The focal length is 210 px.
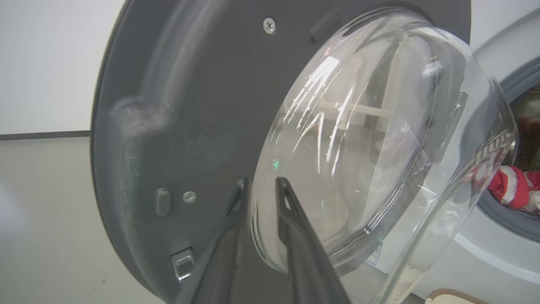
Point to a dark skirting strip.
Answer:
[41, 135]

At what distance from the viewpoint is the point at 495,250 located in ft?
1.19

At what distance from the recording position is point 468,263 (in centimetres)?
39.6

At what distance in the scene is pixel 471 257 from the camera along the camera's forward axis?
0.39 m

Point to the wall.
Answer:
(50, 63)

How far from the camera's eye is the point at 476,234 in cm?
37.7

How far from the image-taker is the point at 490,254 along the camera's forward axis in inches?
14.45

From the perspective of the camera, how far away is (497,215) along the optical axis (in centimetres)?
35.1
